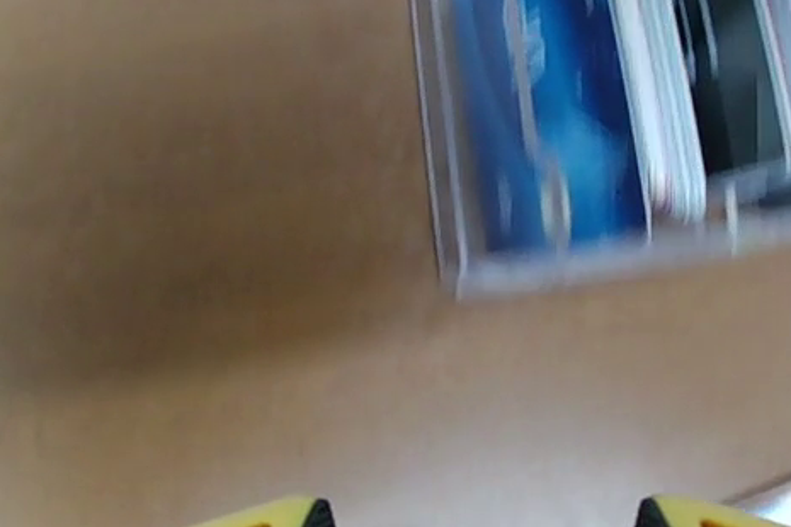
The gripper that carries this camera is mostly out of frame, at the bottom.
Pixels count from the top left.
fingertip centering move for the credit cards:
right: 3.4 centimeters, then up: 3.6 centimeters
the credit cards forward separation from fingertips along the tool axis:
8.8 centimeters
